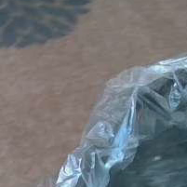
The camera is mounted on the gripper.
the point at (x=22, y=8) distance to camera (inches): 29
nearer the camera, the point at (x=132, y=5) or the point at (x=61, y=52): point at (x=61, y=52)
the point at (x=61, y=102) distance from viewpoint (inches): 24
nearer item, the point at (x=45, y=174) vs the point at (x=23, y=67): point at (x=45, y=174)
the point at (x=22, y=8) ↔ the point at (x=67, y=42) distance (inches): 5
